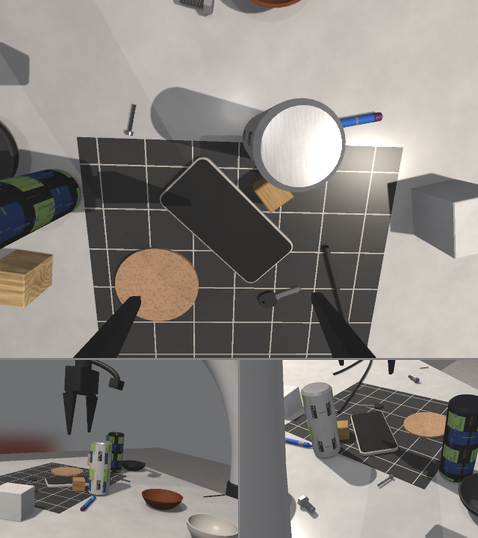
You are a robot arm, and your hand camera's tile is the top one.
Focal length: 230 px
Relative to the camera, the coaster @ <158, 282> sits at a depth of 290 millimeters.
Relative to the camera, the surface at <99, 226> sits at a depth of 276 millimeters.
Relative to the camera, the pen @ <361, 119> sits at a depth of 250 millimeters.
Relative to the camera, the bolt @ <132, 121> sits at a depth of 248 millimeters.
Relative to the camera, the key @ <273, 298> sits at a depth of 300 millimeters.
